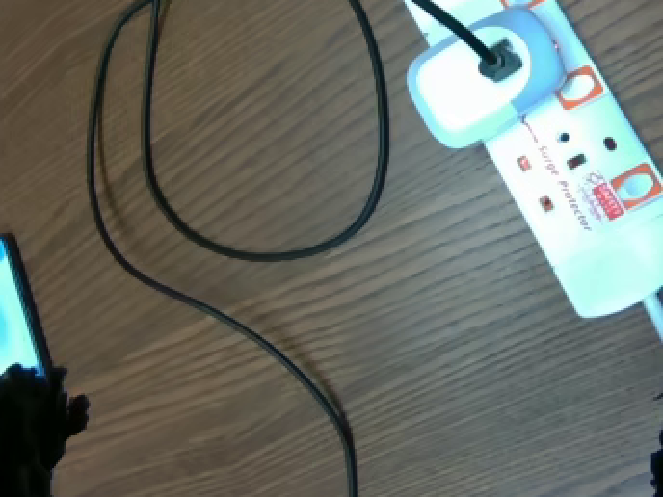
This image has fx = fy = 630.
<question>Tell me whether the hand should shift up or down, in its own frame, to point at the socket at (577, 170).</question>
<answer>down</answer>
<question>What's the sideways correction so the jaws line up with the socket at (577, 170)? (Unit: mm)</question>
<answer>99 mm to the right</answer>
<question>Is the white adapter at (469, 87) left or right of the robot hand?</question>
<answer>right</answer>
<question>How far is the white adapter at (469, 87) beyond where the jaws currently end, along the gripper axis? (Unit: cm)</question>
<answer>20.5 cm</answer>
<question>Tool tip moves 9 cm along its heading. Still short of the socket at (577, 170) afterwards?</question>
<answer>yes</answer>
